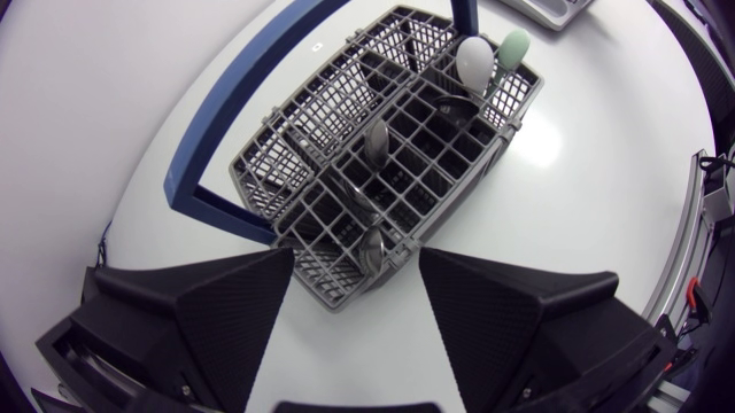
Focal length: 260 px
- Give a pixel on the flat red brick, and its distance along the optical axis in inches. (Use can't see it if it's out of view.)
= can't see it
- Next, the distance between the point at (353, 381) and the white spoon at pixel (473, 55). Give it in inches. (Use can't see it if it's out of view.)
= 12.7
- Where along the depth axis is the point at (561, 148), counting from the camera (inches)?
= 9.0
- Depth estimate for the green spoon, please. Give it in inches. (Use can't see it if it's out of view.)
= 5.3
